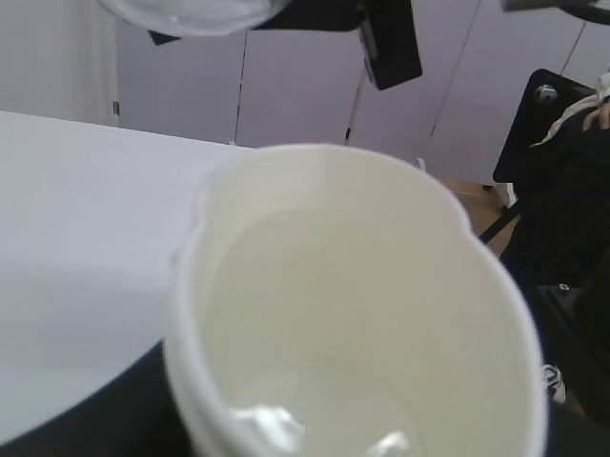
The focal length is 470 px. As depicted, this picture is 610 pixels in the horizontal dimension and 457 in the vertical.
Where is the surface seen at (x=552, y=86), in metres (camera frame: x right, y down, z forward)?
(0.632, -0.325, 1.211)

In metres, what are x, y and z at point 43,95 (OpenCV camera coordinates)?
(-0.579, -0.260, 1.047)

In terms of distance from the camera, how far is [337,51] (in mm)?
1534

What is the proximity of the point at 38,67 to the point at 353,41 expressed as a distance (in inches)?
36.31

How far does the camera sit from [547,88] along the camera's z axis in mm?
1207

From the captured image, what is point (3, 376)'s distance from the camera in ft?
0.757

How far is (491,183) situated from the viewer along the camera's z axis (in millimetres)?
1948

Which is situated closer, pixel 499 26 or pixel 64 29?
pixel 64 29

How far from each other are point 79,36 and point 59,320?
1.131 metres

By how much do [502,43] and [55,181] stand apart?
1620mm

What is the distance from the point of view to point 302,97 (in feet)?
5.238

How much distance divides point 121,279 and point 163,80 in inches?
51.50

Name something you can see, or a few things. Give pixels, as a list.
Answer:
- dark chair (561, 237)
- cup (353, 314)

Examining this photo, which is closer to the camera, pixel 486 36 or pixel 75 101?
pixel 75 101

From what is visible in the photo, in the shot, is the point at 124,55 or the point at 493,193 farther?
the point at 493,193

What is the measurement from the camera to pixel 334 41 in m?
1.516

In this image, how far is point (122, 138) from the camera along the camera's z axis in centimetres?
46.1

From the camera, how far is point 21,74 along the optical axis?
3.116 ft
